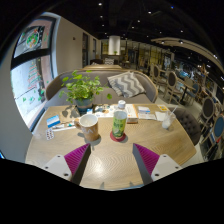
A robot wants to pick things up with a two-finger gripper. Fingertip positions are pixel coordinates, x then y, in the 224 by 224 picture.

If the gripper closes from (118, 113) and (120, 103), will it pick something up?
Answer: Yes

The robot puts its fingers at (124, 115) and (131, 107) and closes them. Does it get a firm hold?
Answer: No

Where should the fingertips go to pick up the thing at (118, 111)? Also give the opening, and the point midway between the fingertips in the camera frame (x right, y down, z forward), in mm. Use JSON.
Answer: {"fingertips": [[114, 105], [129, 110]], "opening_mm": 71, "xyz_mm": [41, -17, 381]}

